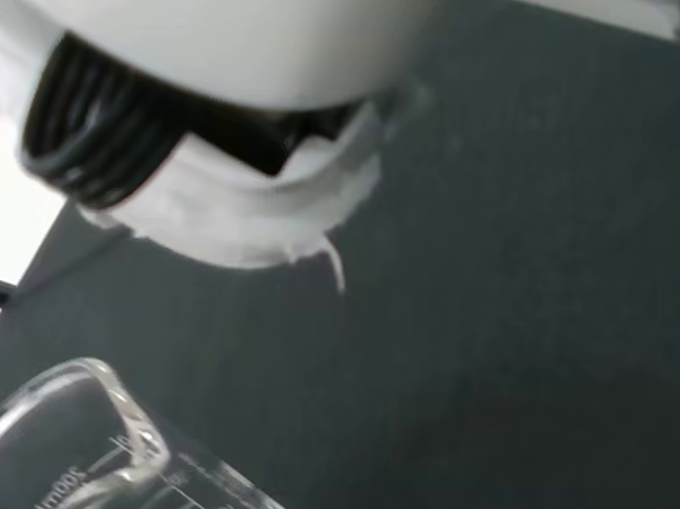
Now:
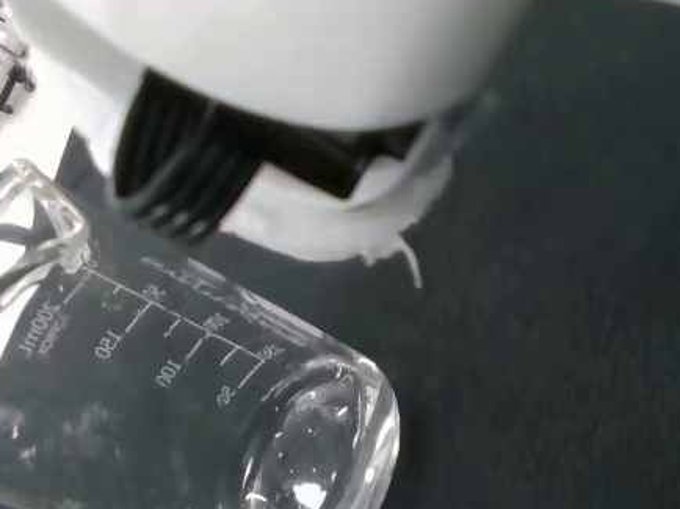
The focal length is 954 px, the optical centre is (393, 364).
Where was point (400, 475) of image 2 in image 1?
out of view
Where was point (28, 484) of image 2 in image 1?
out of view
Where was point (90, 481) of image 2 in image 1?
out of view
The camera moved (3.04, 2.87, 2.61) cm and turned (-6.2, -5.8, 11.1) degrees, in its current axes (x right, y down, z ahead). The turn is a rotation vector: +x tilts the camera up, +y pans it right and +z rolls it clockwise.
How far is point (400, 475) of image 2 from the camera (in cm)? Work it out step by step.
Match in image 1: out of view, so can't triangulate
Depth ~ 21.9 cm
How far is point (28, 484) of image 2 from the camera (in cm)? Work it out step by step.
Match in image 1: out of view, so can't triangulate
Depth ~ 18.3 cm
